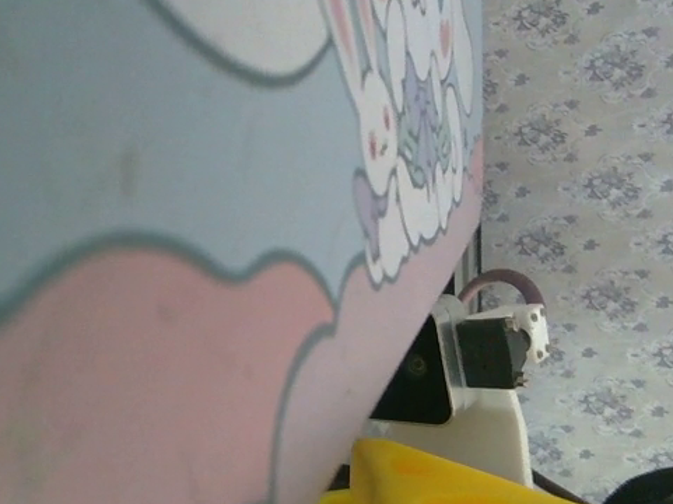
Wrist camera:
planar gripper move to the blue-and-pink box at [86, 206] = 0.6 inches left and 2.2 inches up
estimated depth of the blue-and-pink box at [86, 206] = 1.9 inches
